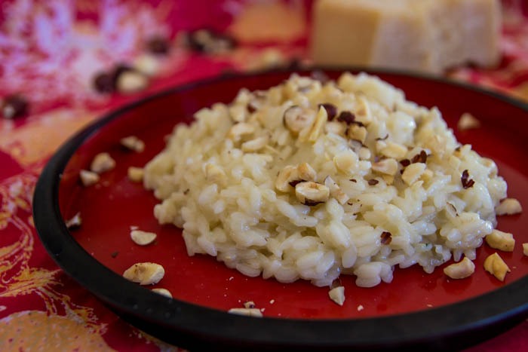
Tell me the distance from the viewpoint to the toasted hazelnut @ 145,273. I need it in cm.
28.5
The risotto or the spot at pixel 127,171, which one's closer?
risotto
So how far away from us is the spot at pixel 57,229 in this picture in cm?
28.9
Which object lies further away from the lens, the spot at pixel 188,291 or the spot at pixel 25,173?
spot at pixel 25,173
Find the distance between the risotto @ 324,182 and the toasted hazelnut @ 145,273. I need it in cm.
7.0
